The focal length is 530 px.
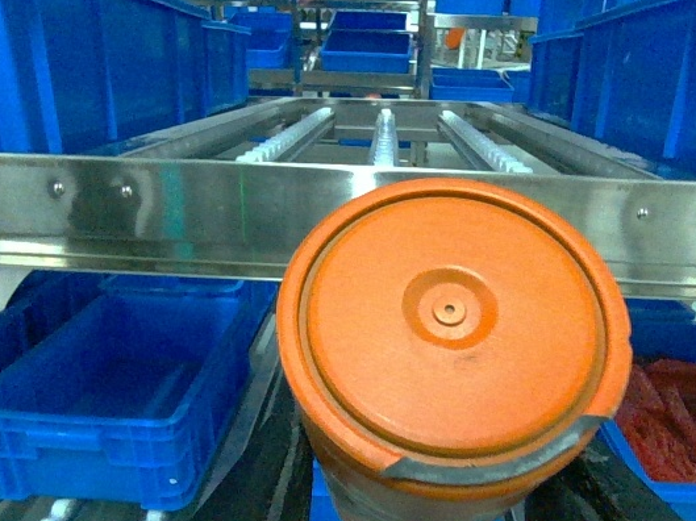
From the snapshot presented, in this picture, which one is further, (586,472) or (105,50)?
(105,50)

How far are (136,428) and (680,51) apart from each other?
2.496ft

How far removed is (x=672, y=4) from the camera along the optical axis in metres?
0.511

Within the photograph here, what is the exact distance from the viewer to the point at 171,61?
727mm

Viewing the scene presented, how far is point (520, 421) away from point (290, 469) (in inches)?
1.24

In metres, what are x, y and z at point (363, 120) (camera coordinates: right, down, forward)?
(0.039, -0.338, 1.291)

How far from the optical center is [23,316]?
3.568ft

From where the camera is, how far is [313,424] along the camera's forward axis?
0.064 meters

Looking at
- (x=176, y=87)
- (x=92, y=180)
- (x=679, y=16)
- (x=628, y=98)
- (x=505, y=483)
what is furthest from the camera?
(x=176, y=87)

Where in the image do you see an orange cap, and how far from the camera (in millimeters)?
[454,313], 67 millimeters

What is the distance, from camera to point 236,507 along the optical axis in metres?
0.065

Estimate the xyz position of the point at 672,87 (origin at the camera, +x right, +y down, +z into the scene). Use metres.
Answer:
(0.315, -0.168, 0.510)

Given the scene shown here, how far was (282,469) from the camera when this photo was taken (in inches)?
2.75

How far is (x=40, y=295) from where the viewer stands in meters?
1.144

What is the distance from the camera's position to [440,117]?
1.258 meters

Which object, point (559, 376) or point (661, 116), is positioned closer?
point (559, 376)

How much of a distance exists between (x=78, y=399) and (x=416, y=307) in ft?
3.643
